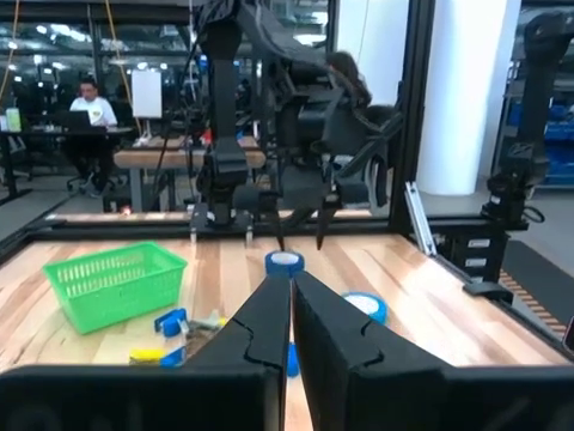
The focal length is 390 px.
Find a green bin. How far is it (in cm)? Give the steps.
Position in the image: (135, 280)
Endpoints: (59, 301), (183, 259)
Span in pixels = √((183 - 59)² + (301 - 259)²) = 131 px
True span ≈ 15.3 cm
Depth = focal length · true span / span in pixels = 390 · 15.3 / 131 = 45.5 cm
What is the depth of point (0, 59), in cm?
448.8
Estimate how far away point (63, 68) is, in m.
4.468
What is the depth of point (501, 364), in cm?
39.3
